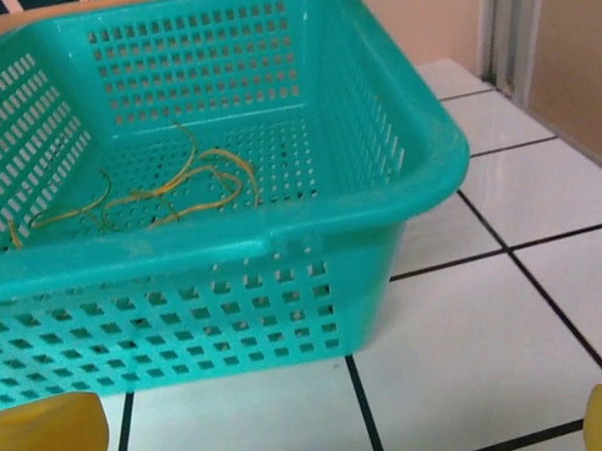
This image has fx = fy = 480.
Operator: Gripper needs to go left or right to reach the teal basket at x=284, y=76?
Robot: left
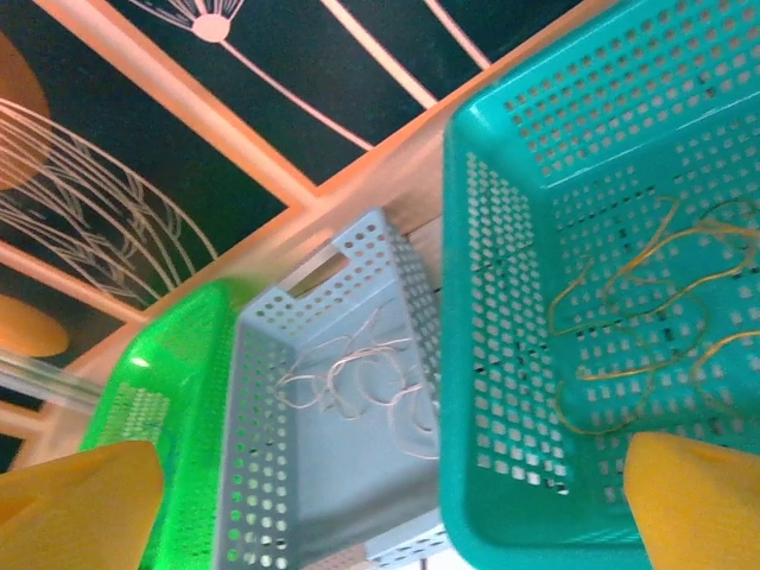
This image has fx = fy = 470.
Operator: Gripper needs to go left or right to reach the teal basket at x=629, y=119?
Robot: right
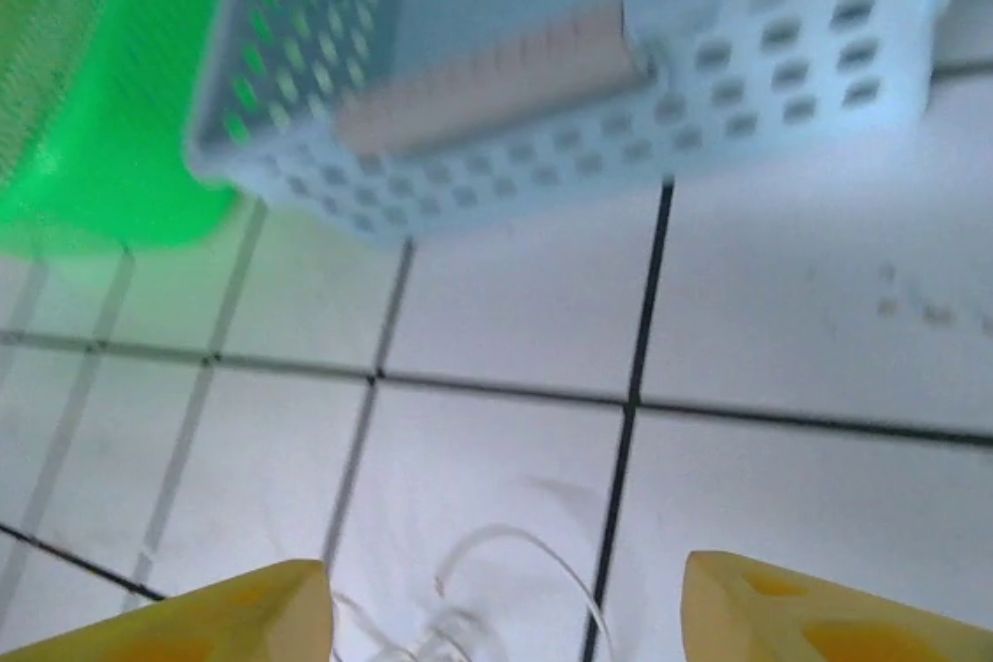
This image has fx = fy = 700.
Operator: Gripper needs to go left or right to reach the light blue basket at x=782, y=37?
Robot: right
